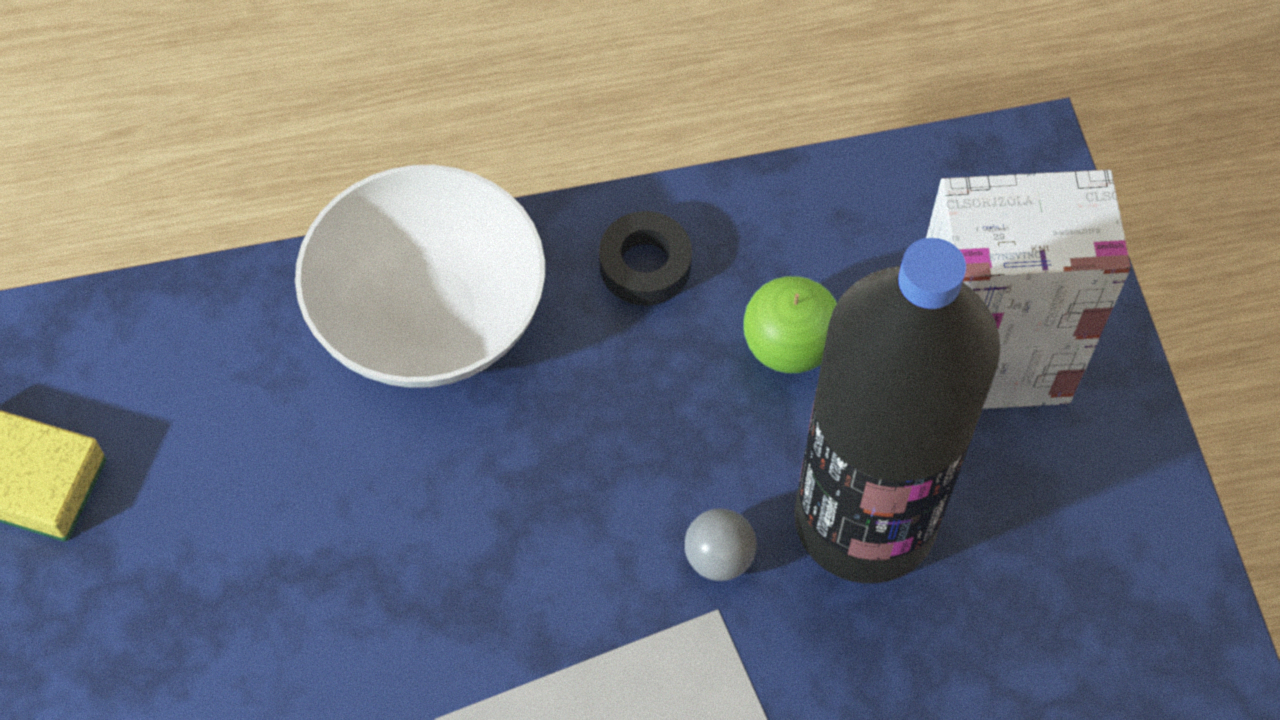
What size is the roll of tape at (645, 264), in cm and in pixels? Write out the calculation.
Physical size ≈ 6.4 cm
Endpoints: (645, 211), (645, 305)
Size in pixels = 305 − 211 = 94 px
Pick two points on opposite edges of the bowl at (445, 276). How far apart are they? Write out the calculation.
Physical size ≈ 15.4 cm
Endpoints: (296, 276), (543, 276)
Size in pixels = 543 − 296 = 247 px
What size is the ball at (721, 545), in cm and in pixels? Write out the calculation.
Physical size ≈ 4.2 cm
Endpoints: (721, 509), (721, 580)
Size in pixels = 580 − 509 = 71 px
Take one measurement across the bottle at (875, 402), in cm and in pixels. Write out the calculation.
Physical size ≈ 8.5 cm
Endpoints: (818, 384), (972, 435)
Size in pixels = √((972 − 818)² + (435 − 384)²) = 162 px
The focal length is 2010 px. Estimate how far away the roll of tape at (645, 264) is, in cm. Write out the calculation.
Depth = focal length × physical size / size in pixels = 2010 × 6.4 / 94 = 136.9 cm
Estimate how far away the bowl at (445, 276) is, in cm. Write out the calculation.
Depth = focal length × physical size / size in pixels = 2010 × 15.4 / 247 = 125.3 cm
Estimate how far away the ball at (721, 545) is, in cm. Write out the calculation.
Depth = focal length × physical size / size in pixels = 2010 × 4.2 / 71 = 118.9 cm
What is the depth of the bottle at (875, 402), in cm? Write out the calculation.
Depth = focal length × physical size / size in pixels = 2010 × 8.5 / 162 = 105.5 cm
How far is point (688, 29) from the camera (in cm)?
221.1
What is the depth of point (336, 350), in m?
1.236
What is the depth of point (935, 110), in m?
2.164
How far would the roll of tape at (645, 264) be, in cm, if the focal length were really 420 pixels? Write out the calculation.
Depth = focal length × physical size / size in pixels = 420 × 6.4 / 94 = 28.6 cm
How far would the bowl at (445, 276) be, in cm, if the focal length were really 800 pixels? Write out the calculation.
Depth = focal length × physical size / size in pixels = 800 × 15.4 / 247 = 49.9 cm
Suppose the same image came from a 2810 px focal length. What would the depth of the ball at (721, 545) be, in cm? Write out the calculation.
Depth = focal length × physical size / size in pixels = 2810 × 4.2 / 71 = 166.2 cm
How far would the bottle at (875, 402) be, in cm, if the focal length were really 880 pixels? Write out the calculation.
Depth = focal length × physical size / size in pixels = 880 × 8.5 / 162 = 46.2 cm
